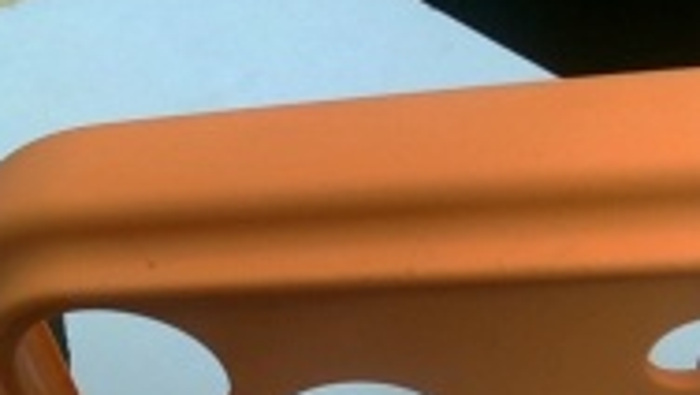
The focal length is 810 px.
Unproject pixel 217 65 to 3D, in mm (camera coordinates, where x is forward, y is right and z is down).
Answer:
(376, -61, -60)

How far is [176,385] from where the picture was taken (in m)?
0.247

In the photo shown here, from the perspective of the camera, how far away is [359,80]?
0.399 meters

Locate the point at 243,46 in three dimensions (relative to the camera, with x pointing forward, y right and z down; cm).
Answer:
(39.3, -5.1, -7.2)

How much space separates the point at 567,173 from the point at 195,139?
0.089 feet

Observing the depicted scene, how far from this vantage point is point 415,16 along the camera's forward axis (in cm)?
46.0

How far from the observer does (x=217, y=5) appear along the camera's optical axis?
41.3cm

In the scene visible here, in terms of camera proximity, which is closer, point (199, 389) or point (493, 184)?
point (493, 184)

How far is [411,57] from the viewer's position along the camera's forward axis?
1.397ft

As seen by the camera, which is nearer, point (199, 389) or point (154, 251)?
point (154, 251)

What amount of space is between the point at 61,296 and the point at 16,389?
0.015m

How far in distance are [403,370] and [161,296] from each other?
0.066 ft

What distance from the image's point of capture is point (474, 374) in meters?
0.064

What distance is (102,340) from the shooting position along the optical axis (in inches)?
9.92

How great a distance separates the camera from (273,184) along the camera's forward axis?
0.057 m

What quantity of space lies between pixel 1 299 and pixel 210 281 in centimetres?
1.7

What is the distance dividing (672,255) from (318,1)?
1.324 feet

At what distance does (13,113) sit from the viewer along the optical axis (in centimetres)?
31.7

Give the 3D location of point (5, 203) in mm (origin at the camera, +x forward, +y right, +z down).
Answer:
(59, -26, 0)
